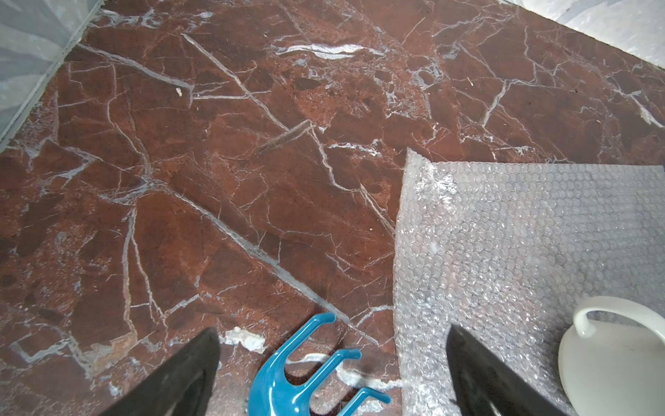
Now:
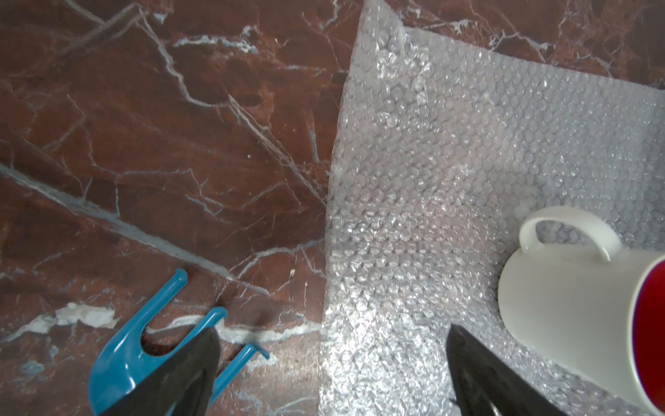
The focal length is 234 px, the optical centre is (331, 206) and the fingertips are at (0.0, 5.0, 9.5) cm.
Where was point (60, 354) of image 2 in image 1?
[222, 369]
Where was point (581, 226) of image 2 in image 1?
[635, 317]
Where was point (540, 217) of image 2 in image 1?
[591, 308]
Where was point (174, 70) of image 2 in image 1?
[326, 164]
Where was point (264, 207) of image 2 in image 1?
[379, 270]
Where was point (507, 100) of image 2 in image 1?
[516, 196]
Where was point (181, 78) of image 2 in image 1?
[331, 169]
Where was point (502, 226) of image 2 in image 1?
[538, 305]
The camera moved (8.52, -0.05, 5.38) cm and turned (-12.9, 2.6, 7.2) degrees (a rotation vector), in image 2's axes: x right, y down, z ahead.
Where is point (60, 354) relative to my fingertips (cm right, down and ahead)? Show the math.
Match in image 1: (222, 369)
Lens distortion: small
Without the rotation = (222, 369) rotated by (12.9, -2.6, -7.2) degrees = (239, 314)
Shift in x = 239 - 60 = 179 px
Pixels from centre = 239 - 331 = -92 px
Depth = (focal length * move right - pixels from centre * move ahead) / shift = (234 * 8.52 - (-92) * 5.38) / 179 = (1993.68 - (-494.96)) / 179 = 2488.64 / 179 = 13.9 cm
Right of the camera ≈ -16.2 cm
Down from the camera ≈ 8.3 cm
Offset = (right, down, depth) - fingertips = (-16.2, 8.3, 13.9) - (0.0, 5.0, 9.5) = (-16.2, 3.3, 4.4) cm
Is that point where the fingertips would close? no
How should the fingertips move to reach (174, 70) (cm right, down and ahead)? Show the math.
Match in image 1: (326, 164)
Lens distortion: small
Without the rotation = (326, 164) rotated by (12.9, -2.6, -7.2) degrees = (306, 108)
Shift in x = 306 - 174 = 132 px
Pixels from centre = 306 - 331 = -25 px
Depth = (focal length * move right - pixels from centre * move ahead) / shift = (234 * 8.52 - (-25) * 5.38) / 132 = (1993.68 - (-134.5)) / 132 = 2128.18 / 132 = 16.1 cm
Right of the camera ≈ -10.9 cm
Down from the camera ≈ -8.8 cm
Offset = (right, down, depth) - fingertips = (-10.9, -8.8, 16.1) - (0.0, 5.0, 9.5) = (-10.9, -13.8, 6.6) cm
Is that point where the fingertips would close? no
